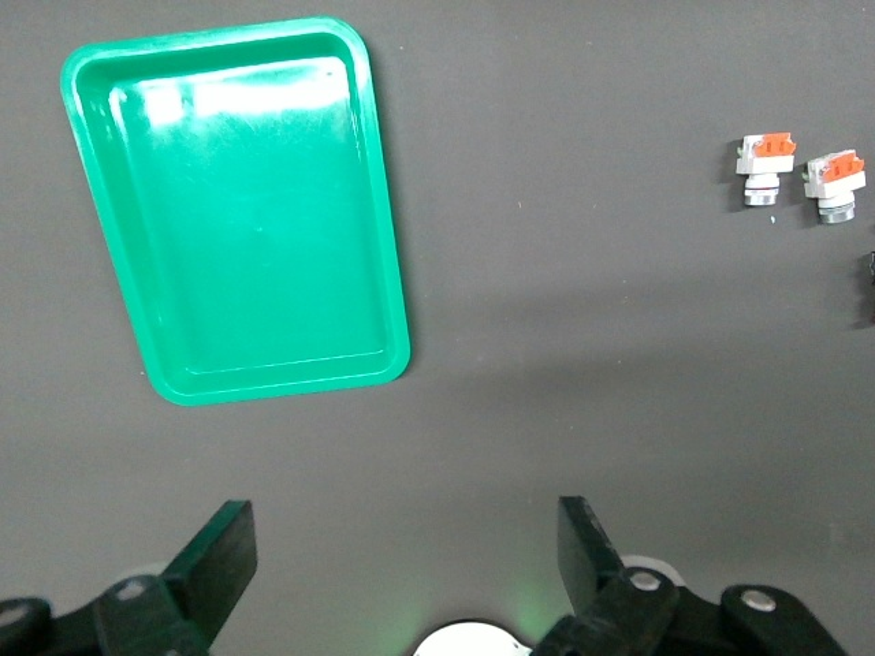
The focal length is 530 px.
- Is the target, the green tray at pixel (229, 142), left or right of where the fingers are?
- Left.
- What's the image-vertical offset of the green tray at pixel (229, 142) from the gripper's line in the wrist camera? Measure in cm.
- Up by 20.9 cm.
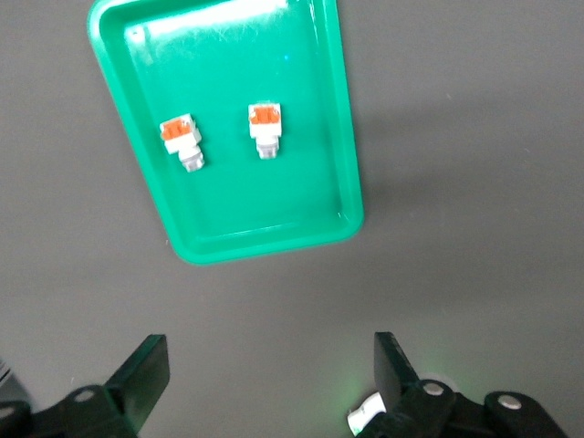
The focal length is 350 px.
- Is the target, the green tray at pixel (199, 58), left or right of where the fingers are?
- Left.
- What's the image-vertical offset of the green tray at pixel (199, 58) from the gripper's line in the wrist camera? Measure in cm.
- Up by 23.0 cm.
